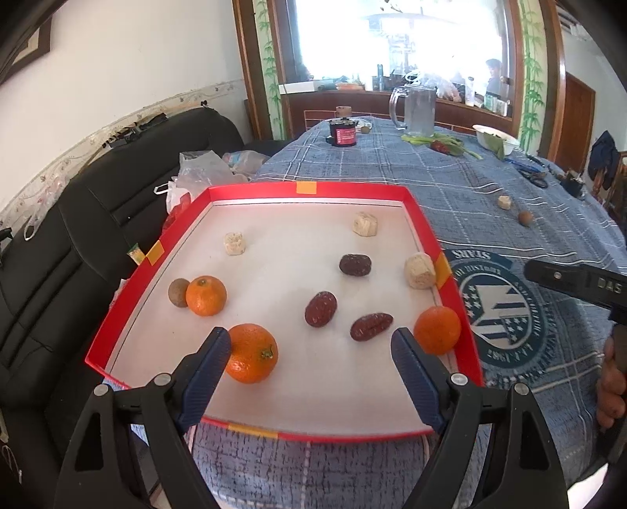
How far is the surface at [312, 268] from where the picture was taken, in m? 0.21 metres.
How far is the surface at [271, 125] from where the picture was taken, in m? 1.40 metres.
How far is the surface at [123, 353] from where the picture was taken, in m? 0.14 metres.
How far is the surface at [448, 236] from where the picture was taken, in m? 0.24 metres.
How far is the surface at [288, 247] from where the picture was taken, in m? 0.23 metres.
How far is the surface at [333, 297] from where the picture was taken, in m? 0.17 metres.
